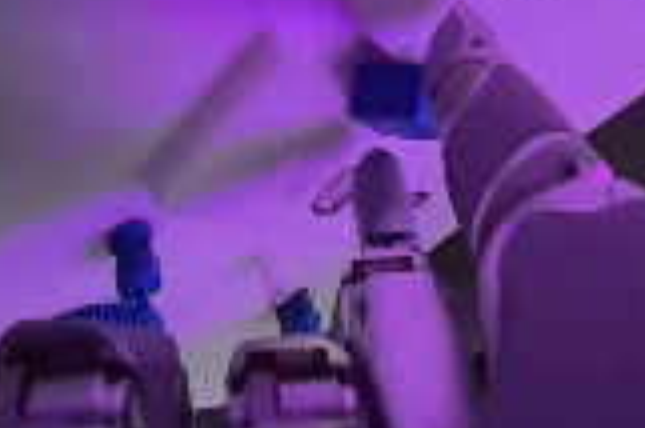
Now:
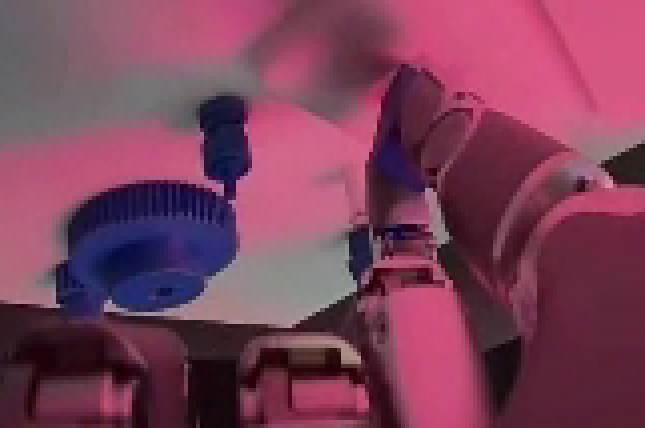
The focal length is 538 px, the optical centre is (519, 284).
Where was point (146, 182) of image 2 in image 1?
[72, 308]
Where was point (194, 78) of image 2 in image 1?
[97, 211]
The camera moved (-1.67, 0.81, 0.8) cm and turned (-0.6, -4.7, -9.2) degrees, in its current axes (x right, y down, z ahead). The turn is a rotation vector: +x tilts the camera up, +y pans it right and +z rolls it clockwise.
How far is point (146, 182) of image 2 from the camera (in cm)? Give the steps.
Same point in image 1: (72, 308)
Lens distortion: too large to triangulate
Estimated depth ≈ 14.5 cm
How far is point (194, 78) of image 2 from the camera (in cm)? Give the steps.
Same point in image 1: (97, 211)
Lens distortion: too large to triangulate
Estimated depth ≈ 12.0 cm
